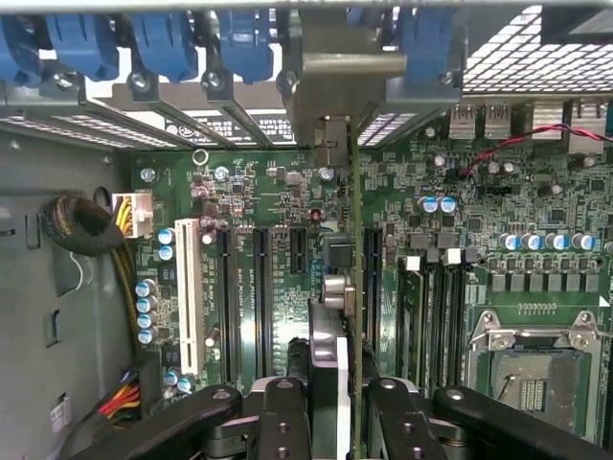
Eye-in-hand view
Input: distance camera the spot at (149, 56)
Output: About 87 millimetres.
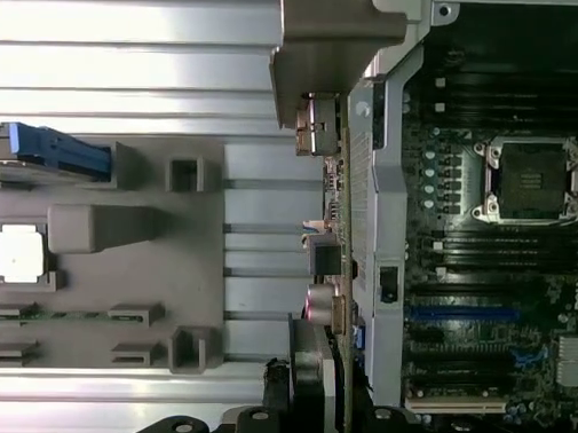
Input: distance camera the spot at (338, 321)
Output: About 132 millimetres.
